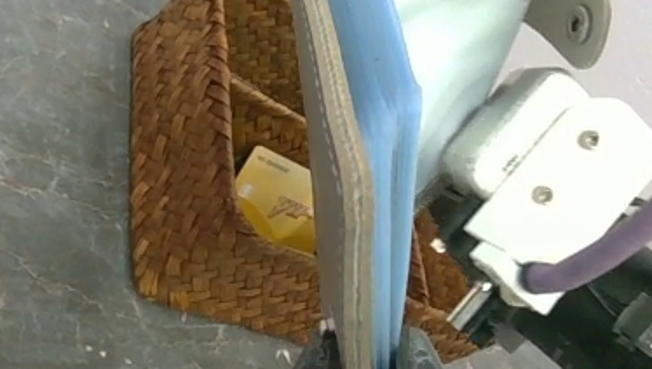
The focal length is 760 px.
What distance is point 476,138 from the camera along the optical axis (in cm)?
20.3

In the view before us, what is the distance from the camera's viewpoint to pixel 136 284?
38.1 cm

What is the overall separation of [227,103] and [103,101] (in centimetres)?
9.1

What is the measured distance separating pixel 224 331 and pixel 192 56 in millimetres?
150

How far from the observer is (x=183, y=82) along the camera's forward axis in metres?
0.405

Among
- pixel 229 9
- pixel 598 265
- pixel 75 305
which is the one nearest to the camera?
pixel 598 265

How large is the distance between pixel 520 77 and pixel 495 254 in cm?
5.1

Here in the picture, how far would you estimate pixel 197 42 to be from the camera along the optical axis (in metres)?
0.418

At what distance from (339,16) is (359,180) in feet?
0.094

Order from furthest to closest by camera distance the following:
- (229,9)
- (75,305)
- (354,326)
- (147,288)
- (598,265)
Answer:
(229,9) → (147,288) → (75,305) → (598,265) → (354,326)

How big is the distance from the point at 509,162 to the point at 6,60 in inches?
11.41

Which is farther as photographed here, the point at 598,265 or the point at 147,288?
the point at 147,288

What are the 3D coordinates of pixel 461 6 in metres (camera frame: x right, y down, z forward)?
(0.029, -0.037, 0.161)

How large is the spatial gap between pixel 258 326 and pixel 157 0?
23.0 cm

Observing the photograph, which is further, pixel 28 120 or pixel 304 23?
pixel 28 120

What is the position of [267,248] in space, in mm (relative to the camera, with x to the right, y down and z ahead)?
(-27, 30, 355)

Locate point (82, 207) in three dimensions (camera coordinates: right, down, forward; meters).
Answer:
(-0.120, 0.013, 0.384)

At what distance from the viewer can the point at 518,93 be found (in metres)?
0.205

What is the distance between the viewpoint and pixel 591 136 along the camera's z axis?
20.3 cm

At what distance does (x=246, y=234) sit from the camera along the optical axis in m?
0.346

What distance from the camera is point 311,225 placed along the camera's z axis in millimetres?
485

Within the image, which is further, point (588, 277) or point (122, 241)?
point (122, 241)

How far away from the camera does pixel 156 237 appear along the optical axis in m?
0.381
